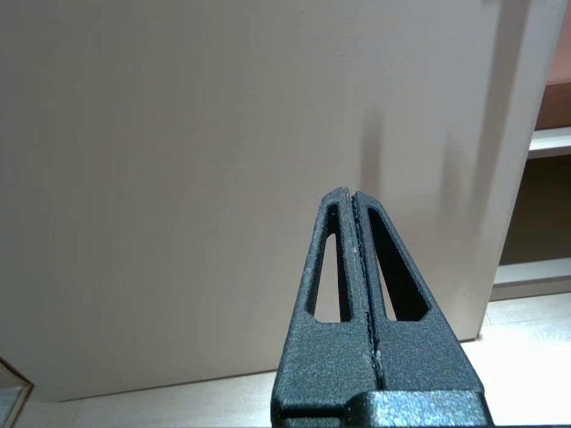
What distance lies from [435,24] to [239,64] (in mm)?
224

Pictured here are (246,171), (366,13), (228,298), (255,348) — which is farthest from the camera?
(255,348)

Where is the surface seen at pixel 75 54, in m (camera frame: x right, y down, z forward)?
(-0.226, -0.173, 0.450)

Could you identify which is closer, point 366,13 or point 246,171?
point 366,13

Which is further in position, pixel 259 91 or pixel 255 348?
pixel 255 348

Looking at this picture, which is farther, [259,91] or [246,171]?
[246,171]

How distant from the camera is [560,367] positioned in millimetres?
757

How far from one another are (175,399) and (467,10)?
88.2 cm

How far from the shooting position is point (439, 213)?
606 millimetres

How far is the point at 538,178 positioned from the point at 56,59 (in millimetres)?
1164

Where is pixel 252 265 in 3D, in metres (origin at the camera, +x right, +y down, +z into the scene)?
(-0.051, 0.086, 0.663)

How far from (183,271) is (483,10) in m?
0.554

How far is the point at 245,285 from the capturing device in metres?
0.692

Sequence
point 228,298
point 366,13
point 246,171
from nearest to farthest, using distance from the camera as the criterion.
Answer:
point 366,13
point 246,171
point 228,298

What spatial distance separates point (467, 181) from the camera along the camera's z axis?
57.1 cm

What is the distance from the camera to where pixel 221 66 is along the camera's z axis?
0.460 m

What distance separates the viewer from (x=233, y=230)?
61.4 cm

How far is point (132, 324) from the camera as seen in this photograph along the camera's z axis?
750 millimetres

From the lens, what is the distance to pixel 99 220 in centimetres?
59.6

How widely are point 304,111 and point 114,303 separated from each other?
0.478 metres

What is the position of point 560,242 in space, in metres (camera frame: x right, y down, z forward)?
(0.675, 0.071, 0.922)

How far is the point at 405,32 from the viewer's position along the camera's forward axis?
0.437 metres

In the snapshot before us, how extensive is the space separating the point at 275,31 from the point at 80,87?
9.12 inches
